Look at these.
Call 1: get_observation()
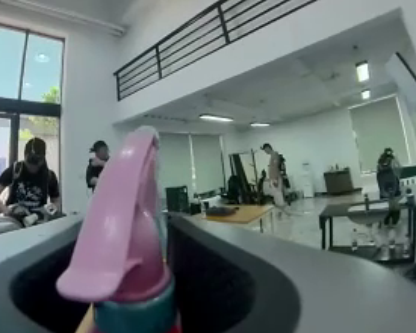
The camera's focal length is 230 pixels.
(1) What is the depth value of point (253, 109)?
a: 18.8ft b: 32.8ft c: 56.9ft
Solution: a: 18.8ft
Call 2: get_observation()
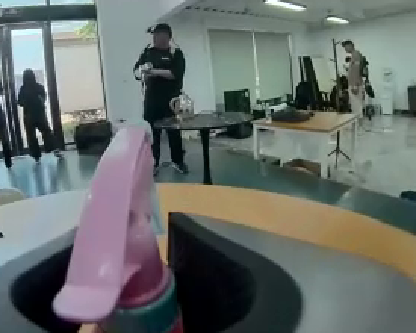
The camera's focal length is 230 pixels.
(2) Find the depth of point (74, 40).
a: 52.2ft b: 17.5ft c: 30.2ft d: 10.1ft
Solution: d: 10.1ft
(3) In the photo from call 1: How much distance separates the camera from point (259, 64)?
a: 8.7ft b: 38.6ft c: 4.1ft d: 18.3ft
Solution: a: 8.7ft
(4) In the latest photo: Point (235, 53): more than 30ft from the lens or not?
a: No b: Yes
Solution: a: No
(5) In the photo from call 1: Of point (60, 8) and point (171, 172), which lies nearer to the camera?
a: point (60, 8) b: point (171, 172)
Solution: a: point (60, 8)
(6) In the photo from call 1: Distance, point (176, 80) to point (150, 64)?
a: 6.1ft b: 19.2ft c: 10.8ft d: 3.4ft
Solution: d: 3.4ft
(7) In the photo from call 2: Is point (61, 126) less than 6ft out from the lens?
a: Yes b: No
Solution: b: No
